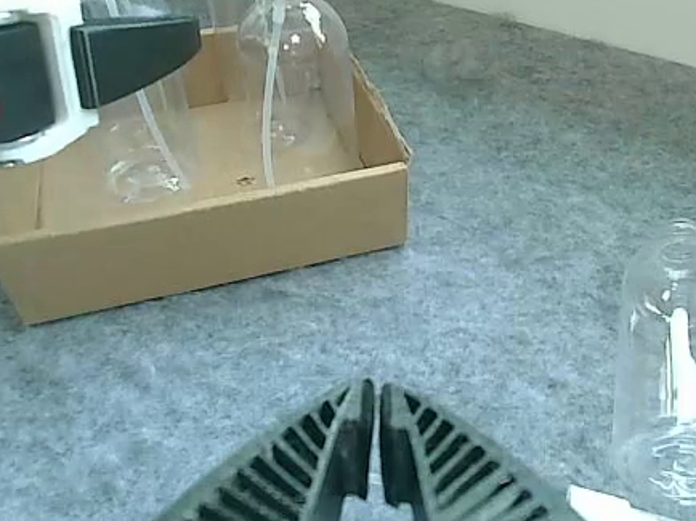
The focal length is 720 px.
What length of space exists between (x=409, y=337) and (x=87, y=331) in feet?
0.391

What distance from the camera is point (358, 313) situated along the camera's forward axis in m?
0.278

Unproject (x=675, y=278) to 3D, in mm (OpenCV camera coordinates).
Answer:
(131, 7, 278)

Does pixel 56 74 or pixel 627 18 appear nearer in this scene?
pixel 56 74

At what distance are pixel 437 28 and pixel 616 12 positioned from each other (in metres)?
0.111

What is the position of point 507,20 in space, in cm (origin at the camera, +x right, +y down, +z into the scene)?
(10.4, -15.7, 46.3)

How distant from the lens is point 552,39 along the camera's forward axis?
17.33 inches

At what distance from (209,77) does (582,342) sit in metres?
0.238

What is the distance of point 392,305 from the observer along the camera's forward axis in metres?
0.279

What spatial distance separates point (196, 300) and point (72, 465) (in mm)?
76

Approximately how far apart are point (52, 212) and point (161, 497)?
6.26 inches

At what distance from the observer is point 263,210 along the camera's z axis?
0.891 ft

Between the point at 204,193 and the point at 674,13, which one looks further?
the point at 674,13

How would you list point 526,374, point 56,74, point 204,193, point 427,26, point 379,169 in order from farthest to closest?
point 427,26 > point 204,193 > point 379,169 > point 526,374 > point 56,74

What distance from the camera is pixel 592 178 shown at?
0.331m

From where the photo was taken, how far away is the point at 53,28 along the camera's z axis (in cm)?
21.5

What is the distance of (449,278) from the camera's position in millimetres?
288

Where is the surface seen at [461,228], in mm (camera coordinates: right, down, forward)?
(49, -14, 311)

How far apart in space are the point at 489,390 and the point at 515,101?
199 mm

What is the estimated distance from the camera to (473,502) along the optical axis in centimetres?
9.6

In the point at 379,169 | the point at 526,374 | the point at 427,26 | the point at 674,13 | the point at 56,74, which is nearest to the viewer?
the point at 56,74

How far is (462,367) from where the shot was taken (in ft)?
0.832
